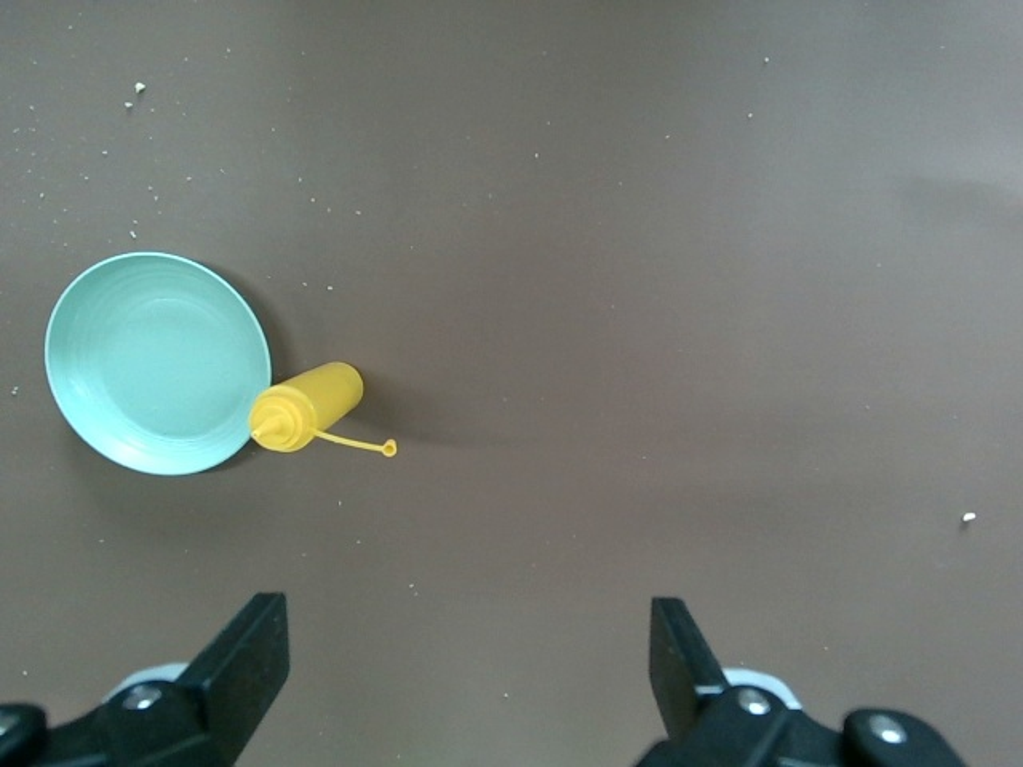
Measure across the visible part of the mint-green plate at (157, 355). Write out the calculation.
Physical span: about 19.5 cm
Edges: (116, 460), (194, 263)
Span in the image = sqrt((194 - 116)^2 + (460 - 263)^2) = 212 px
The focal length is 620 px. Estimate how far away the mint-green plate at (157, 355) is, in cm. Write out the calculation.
Distance = focal length * physical span / span in the image = 620 * 19.5 / 212 = 57.0 cm
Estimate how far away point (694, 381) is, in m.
0.569
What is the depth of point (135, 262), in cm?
52.5
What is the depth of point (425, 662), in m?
0.620
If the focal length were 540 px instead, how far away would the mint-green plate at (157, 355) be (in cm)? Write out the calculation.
Distance = focal length * physical span / span in the image = 540 * 19.5 / 212 = 49.7 cm
